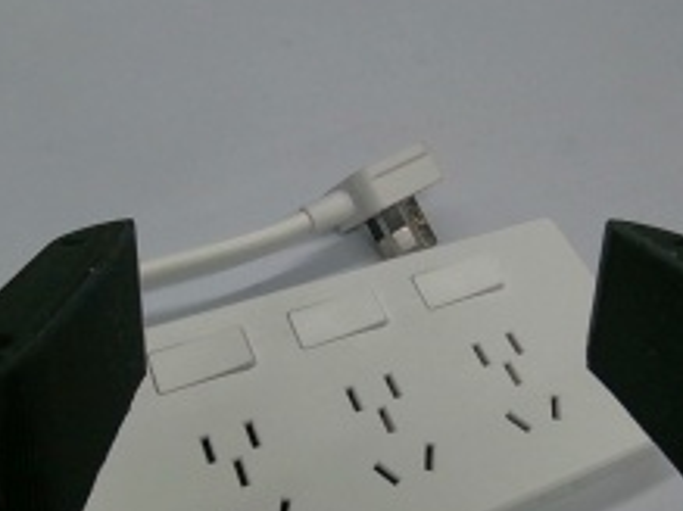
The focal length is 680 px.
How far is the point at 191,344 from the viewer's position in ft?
0.66

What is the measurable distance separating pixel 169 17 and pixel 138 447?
22.0 centimetres

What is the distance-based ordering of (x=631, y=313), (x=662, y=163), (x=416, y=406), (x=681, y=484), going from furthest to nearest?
(x=662, y=163) > (x=681, y=484) > (x=416, y=406) > (x=631, y=313)

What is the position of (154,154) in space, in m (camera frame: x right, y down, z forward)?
(-0.076, -0.041, 0.274)

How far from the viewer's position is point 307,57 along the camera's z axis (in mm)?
320

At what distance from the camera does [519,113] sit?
314 mm

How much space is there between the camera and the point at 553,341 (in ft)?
0.71

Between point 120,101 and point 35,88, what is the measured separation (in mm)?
36

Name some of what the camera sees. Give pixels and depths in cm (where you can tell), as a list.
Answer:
- cord (219, 250)
- strip (366, 412): 19.6 cm
- plug (388, 197): 23.6 cm

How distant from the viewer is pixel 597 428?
0.20m

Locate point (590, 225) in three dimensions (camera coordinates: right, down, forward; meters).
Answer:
(0.103, -0.012, 0.281)

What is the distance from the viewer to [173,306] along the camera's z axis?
23.6cm

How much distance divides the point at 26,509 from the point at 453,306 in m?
0.17

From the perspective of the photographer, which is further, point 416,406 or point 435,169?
point 435,169

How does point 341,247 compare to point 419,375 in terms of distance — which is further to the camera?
point 341,247

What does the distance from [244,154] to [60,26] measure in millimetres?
114

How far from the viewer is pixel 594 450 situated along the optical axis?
197 mm

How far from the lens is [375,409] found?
197 millimetres
